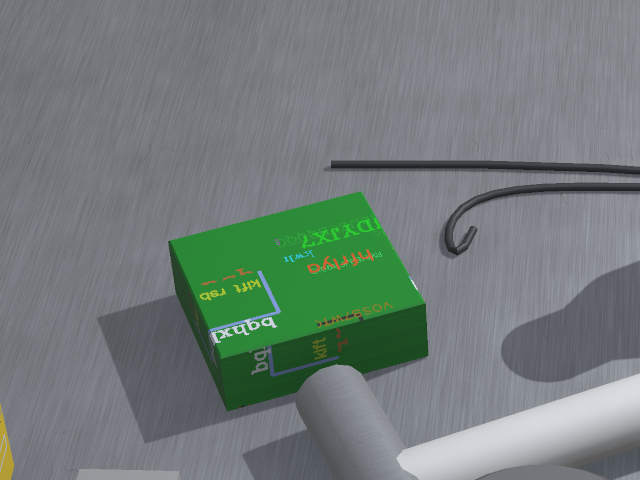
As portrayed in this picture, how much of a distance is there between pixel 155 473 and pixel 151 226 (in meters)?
0.182

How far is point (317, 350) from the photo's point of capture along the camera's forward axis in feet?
2.664

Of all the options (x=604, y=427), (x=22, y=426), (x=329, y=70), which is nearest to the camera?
(x=604, y=427)

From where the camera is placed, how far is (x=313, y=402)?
0.785 m

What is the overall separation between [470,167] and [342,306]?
0.422ft

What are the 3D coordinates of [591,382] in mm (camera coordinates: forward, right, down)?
(815, 100, 53)

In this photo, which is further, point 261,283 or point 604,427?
point 261,283

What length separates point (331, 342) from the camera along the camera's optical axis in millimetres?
812

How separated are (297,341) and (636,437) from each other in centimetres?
12.8

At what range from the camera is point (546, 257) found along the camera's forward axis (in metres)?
0.873

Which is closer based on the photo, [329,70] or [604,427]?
[604,427]

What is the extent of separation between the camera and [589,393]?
0.775 metres

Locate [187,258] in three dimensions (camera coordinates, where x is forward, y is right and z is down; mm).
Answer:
(844, -51, 7)

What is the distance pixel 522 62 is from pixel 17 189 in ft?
0.752

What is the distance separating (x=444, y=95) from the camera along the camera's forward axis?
96.3 cm

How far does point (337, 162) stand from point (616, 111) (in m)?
0.123

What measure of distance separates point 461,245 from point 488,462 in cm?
14.1

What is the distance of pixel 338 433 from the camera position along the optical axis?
2.524 ft

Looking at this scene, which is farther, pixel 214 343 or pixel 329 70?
pixel 329 70

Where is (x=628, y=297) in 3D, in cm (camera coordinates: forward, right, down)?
(85.0, 11.9, 2.2)

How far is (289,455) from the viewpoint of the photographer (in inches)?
31.37

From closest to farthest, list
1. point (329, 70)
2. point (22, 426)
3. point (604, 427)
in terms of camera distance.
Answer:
point (604, 427) < point (22, 426) < point (329, 70)

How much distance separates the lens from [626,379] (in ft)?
2.560
